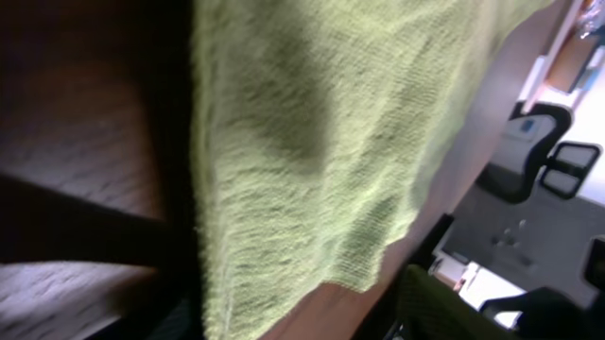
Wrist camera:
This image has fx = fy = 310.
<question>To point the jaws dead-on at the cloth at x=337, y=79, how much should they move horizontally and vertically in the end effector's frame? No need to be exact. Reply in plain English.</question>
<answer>The horizontal and vertical correction to target the cloth at x=337, y=79 is 0 inches to the right and 2 inches up.</answer>
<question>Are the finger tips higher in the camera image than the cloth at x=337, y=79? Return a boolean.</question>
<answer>False.</answer>
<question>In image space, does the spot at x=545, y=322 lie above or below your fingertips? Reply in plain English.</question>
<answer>The spot at x=545, y=322 appears below the fingertips in the image.</answer>
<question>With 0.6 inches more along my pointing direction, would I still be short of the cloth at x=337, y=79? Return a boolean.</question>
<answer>true</answer>
